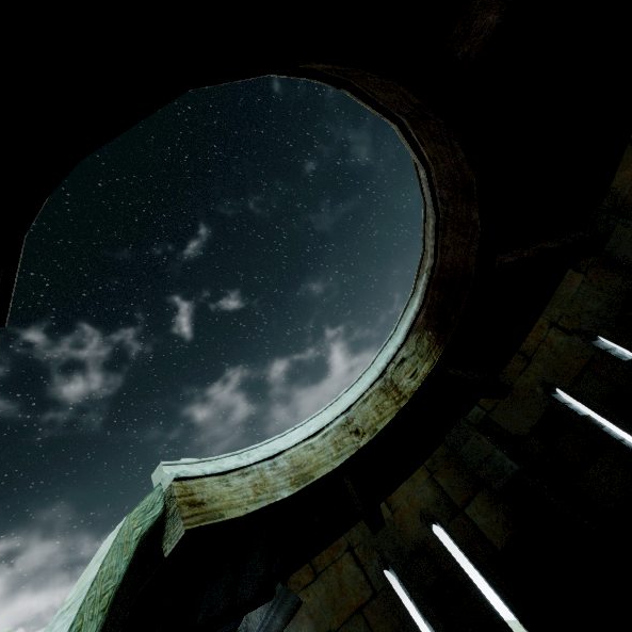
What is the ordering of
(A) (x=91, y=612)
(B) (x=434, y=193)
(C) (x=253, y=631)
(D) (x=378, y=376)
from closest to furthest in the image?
(A) (x=91, y=612)
(B) (x=434, y=193)
(D) (x=378, y=376)
(C) (x=253, y=631)

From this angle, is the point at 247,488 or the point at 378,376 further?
the point at 378,376

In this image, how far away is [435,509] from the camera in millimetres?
5210

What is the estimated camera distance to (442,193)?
2586mm

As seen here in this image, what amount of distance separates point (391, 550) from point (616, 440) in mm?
3385

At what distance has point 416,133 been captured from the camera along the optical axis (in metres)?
2.18

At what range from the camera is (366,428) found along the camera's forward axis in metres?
3.48

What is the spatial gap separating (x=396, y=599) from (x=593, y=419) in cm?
368

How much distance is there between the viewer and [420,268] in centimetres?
342

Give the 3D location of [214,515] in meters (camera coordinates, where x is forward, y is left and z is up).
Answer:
(2.72, 0.78, -1.54)

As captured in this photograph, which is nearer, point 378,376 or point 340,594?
point 378,376

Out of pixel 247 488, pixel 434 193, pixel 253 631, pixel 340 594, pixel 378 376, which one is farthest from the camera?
pixel 253 631

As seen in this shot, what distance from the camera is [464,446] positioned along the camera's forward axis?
5317mm

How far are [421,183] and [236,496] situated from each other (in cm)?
308

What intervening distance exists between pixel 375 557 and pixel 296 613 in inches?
50.7

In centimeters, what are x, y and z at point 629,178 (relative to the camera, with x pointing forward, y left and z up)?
(386, -368, 162)

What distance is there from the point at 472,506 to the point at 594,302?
337 centimetres

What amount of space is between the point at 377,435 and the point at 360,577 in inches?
114

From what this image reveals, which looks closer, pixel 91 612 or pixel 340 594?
pixel 91 612

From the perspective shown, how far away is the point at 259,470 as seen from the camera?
3227 mm

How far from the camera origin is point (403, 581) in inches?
188

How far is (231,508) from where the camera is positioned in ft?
9.31

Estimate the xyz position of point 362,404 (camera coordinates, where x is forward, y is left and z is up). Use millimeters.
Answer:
(3631, -505, -931)
